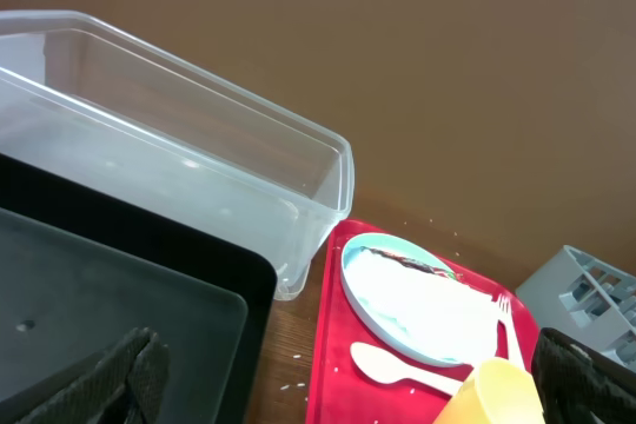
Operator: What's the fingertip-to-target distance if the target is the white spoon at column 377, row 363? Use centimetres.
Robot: approx. 24.4 centimetres
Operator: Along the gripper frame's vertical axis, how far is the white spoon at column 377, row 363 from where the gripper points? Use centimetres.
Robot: down: 18.2 centimetres
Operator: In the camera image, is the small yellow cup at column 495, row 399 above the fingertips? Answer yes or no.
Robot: no
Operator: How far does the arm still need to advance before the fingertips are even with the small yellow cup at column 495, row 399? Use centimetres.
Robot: approx. 9.6 centimetres
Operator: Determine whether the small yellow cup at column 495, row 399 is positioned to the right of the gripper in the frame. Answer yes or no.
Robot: yes
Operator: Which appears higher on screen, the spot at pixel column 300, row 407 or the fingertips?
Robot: the fingertips
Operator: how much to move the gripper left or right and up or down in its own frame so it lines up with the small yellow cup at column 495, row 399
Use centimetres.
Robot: right: 9.3 centimetres and down: 14.2 centimetres
